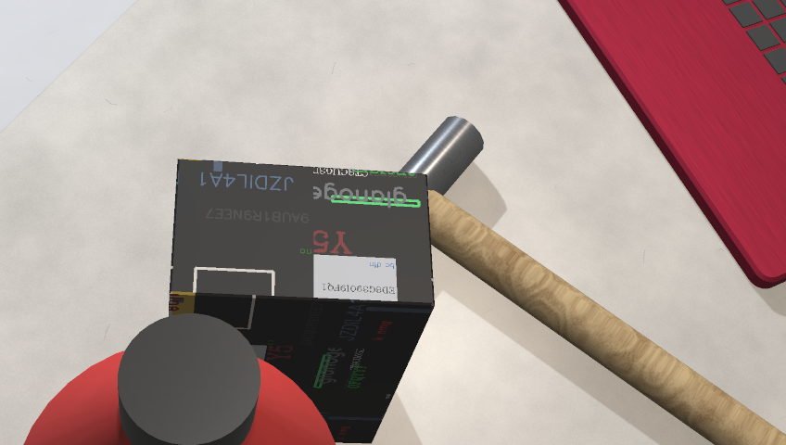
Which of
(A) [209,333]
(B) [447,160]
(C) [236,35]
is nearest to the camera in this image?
(A) [209,333]

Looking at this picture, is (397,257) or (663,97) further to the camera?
(663,97)

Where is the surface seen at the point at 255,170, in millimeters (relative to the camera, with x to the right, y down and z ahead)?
(-53, -20, 469)

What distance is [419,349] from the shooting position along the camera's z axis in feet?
2.01

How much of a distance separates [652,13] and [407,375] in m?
0.29

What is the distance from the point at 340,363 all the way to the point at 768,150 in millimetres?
332

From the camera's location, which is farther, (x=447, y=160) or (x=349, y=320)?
(x=447, y=160)

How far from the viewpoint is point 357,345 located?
0.48 m

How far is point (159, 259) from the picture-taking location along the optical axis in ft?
2.02

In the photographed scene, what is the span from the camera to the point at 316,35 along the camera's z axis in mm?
703

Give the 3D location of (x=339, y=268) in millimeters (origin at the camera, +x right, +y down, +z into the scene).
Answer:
(-20, 17, 454)

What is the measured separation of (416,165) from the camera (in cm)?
63.9

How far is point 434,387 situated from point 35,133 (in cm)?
24.9

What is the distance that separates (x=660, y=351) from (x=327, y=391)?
18.5 centimetres

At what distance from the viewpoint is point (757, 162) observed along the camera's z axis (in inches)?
27.44

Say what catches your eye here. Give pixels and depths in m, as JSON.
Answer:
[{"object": "hammer", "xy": [572, 303], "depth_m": 0.613}]

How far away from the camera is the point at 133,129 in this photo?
2.132 feet

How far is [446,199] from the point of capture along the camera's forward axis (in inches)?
24.96
